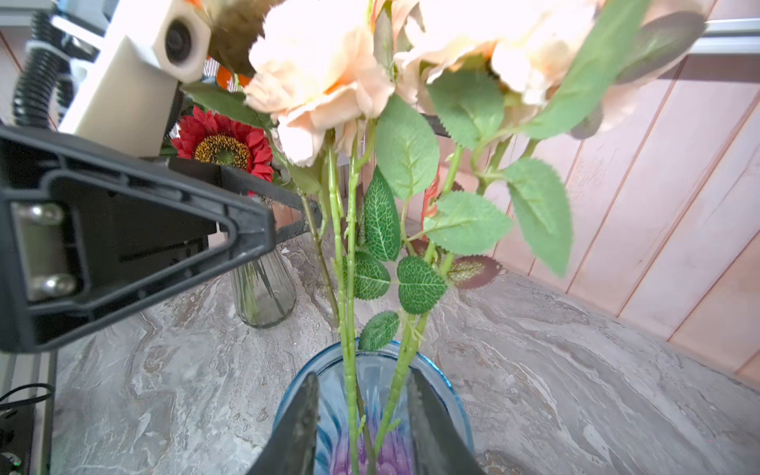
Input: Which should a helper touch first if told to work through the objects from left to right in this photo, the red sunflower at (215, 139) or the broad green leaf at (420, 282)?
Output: the red sunflower
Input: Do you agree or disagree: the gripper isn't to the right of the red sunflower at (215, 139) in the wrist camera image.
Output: disagree
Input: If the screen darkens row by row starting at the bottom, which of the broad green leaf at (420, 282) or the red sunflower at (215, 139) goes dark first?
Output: the broad green leaf
